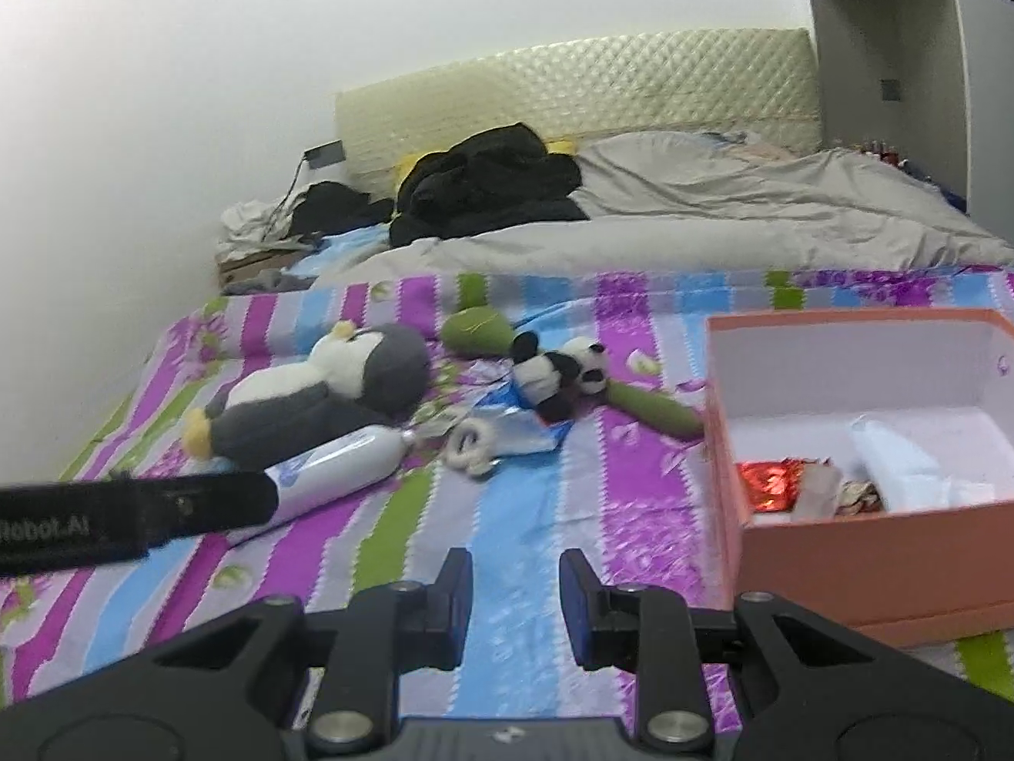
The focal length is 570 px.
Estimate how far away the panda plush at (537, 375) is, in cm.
61.6
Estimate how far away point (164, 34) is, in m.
1.361
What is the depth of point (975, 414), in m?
0.463
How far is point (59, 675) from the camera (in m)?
0.394
